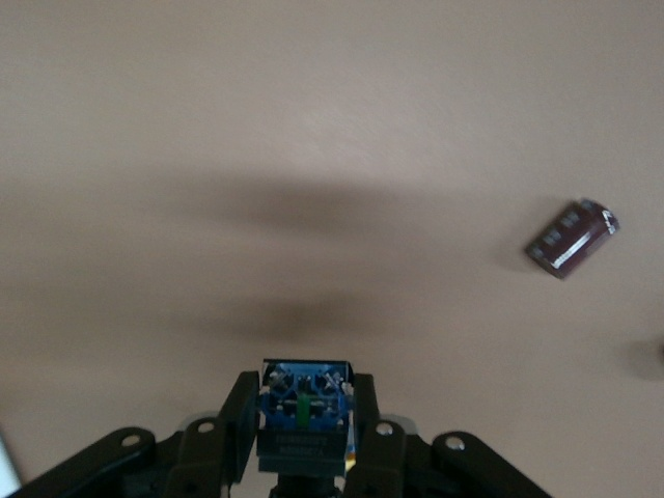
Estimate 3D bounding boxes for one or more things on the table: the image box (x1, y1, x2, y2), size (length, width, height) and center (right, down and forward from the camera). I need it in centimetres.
1. dark brown cylindrical capacitor: [525, 199, 619, 279], [5.4, 3.0, 2.6], [16.1, -0.8, 27.3] cm

